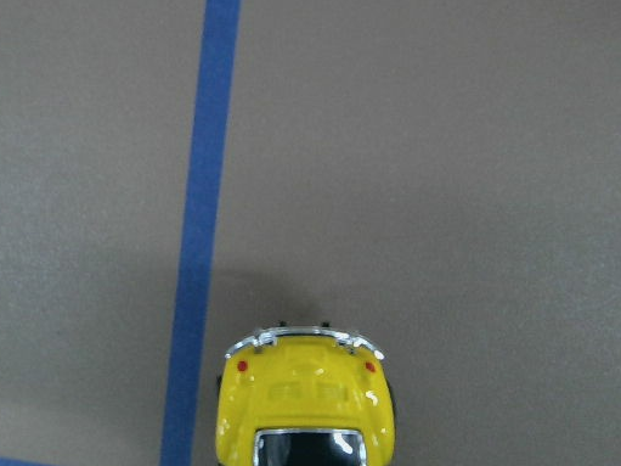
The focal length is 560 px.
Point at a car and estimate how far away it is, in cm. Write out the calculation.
Pixel: (309, 426)
Edges: (216, 413), (394, 413)
Apparent size = 394 - 216 = 178 px
True size ~ 4.4 cm
Depth = focal length * true size / apparent size = 560 * 4.4 / 178 = 13.8 cm
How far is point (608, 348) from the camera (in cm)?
17.1
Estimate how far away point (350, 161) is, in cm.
16.8
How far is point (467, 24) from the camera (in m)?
0.160
